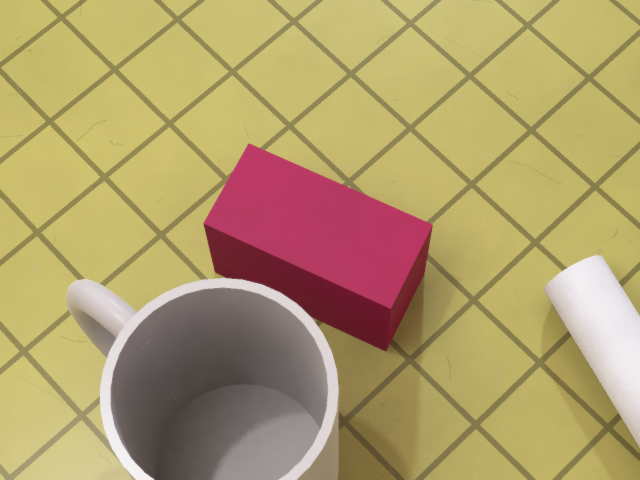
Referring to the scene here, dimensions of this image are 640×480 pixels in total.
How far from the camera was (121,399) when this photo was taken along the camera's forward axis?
40.9 centimetres

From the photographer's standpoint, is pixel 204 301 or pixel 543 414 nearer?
pixel 204 301

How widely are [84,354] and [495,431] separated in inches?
6.10

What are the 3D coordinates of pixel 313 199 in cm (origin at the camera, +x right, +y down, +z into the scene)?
(-0.2, -1.4, 47.6)

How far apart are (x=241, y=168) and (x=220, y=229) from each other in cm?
2.4

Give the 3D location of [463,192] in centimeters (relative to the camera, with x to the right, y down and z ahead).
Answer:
(5.6, -1.9, 53.0)

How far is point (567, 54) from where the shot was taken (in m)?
0.553

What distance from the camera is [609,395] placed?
485 mm

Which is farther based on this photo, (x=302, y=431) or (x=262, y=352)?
(x=302, y=431)

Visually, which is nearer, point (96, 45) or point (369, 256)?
point (369, 256)

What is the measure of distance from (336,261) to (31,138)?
14.9 cm

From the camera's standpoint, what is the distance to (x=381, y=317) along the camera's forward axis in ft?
1.553

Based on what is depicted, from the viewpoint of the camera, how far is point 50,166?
0.536 meters

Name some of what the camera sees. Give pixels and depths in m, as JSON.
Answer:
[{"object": "block", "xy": [318, 245], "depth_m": 0.470}]

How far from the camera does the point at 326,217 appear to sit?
474 millimetres

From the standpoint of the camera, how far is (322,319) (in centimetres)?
50.7

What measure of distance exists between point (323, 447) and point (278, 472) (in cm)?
10.6

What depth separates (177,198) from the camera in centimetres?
53.0
